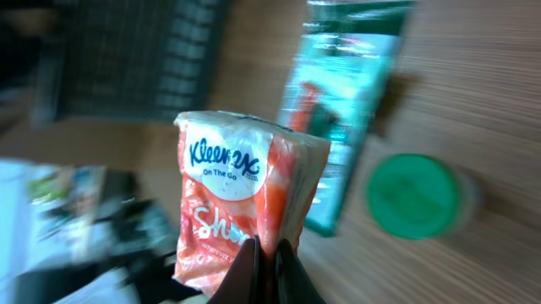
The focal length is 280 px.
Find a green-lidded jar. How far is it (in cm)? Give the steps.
Location: (423, 194)
Edges: (409, 238), (435, 160)
Apparent span = √((435 - 409)² + (238 - 160)²) = 82 px
Real span ≈ 6.0 cm
Distance = focal length × real span / apparent span = 280 × 6.0 / 82 = 20.5 cm
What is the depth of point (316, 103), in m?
0.323
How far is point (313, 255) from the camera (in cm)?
36.2
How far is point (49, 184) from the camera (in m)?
1.968
